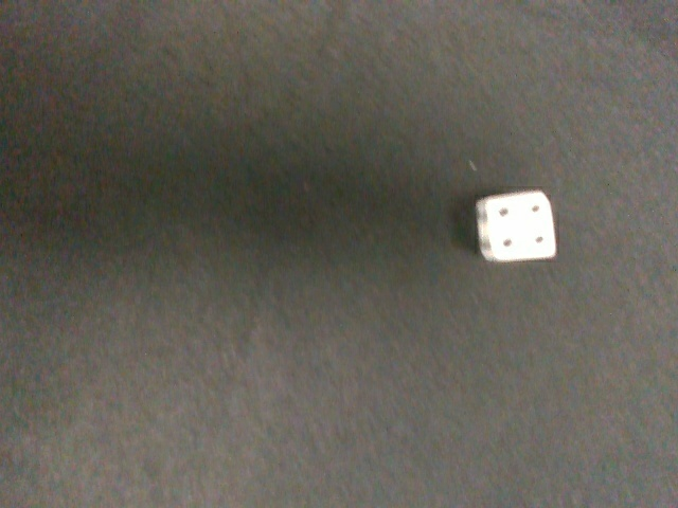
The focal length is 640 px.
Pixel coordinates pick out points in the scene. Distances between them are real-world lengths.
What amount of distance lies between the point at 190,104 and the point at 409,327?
0.301ft

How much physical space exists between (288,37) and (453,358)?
10.5 cm

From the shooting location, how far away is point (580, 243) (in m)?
0.186

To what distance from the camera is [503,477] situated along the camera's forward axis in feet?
0.614

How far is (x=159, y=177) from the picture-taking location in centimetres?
19.0

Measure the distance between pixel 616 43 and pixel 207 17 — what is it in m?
0.118

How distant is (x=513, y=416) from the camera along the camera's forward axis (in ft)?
0.613

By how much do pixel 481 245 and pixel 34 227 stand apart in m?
0.130

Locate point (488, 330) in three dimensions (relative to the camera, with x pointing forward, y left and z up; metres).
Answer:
(0.187, -0.043, -0.022)

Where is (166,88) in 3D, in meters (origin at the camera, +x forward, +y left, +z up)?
(0.190, 0.051, 0.049)

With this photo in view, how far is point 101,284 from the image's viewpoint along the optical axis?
7.49 inches

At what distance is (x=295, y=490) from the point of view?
189mm

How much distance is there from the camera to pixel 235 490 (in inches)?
7.44

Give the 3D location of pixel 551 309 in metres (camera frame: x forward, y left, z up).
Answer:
(0.187, -0.061, -0.016)

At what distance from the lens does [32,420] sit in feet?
0.625

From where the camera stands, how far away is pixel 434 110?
7.38 inches

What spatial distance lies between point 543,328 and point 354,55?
3.80 inches
